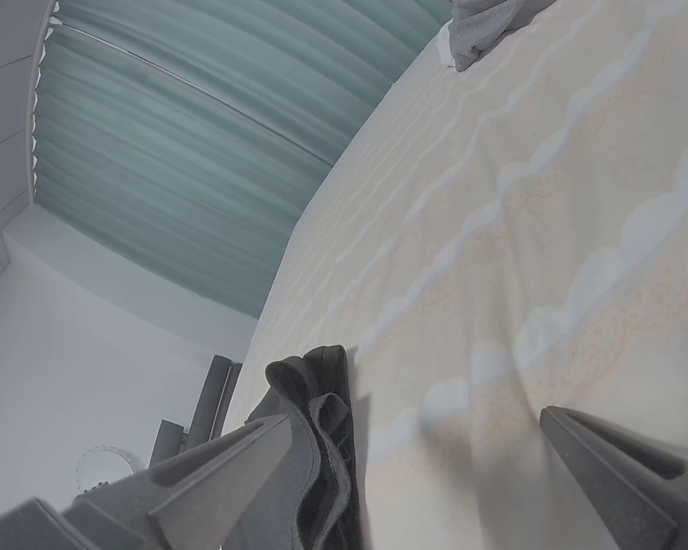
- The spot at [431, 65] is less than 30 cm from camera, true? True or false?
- false
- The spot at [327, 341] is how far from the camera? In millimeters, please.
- 262 mm
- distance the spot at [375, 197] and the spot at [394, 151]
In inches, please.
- 3.6 in
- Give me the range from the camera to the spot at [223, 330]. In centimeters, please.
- 236.2 cm
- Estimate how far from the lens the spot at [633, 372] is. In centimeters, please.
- 4.3 cm
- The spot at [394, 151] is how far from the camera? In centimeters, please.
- 37.6 cm
